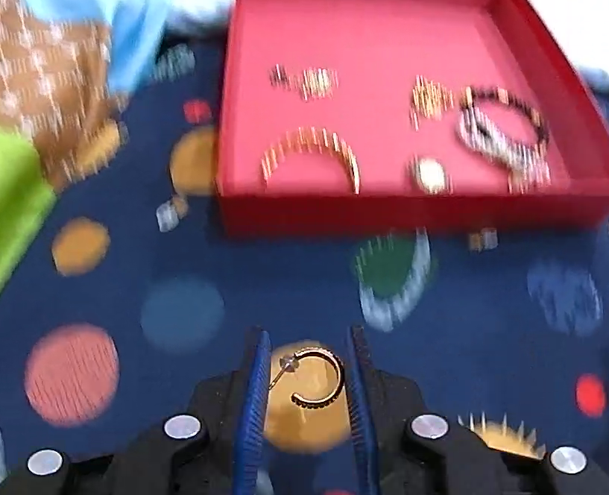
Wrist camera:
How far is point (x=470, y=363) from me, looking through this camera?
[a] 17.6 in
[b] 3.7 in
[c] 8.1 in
c
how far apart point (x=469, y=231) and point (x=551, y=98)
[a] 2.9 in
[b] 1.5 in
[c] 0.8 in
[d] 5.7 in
d
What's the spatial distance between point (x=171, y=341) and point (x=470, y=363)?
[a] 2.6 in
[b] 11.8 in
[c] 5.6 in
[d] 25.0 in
c
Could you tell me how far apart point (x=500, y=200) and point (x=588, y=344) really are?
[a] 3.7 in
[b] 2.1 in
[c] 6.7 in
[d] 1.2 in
a
